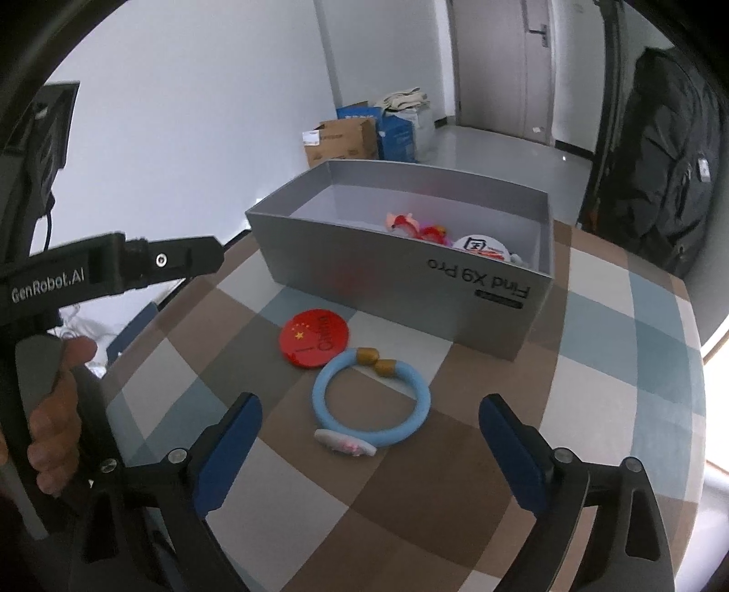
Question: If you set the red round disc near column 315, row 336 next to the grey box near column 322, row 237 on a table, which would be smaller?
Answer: The red round disc

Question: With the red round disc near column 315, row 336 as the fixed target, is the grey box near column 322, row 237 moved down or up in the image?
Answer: Down

